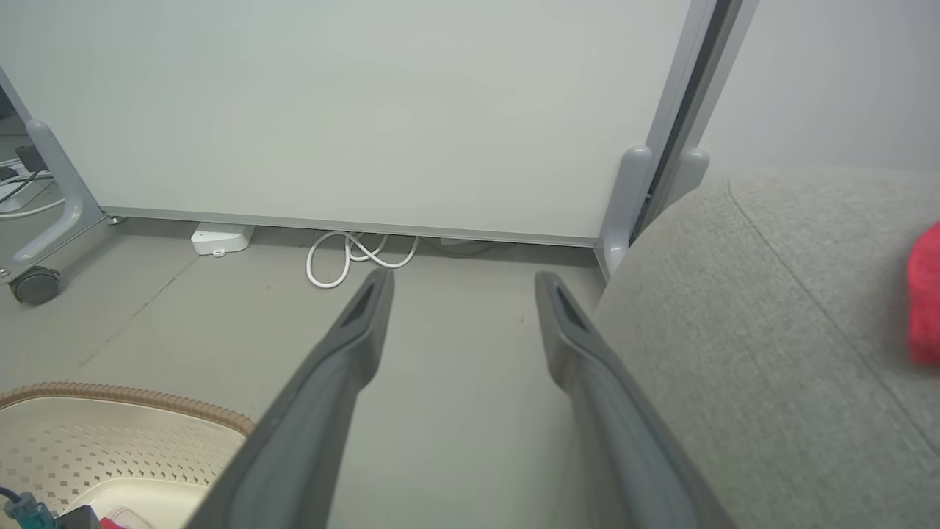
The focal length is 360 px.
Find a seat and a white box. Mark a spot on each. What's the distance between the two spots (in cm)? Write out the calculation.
Seat: at (735, 331), depth ≈ 16.0 cm
White box: at (221, 236), depth ≈ 66.4 cm
Gap across the image ≈ 58.8 cm
Depth gap = 66.4 - 16.0 = 50.4 cm
Total distance = √(gap across the image² + depth gap²) = √(58.8² + 50.4²) = 77.4 cm
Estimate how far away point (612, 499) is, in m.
0.057
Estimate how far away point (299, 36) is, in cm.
44.4
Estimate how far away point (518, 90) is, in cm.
46.6
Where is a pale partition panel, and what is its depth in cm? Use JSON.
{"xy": [367, 111], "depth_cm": 49.9}
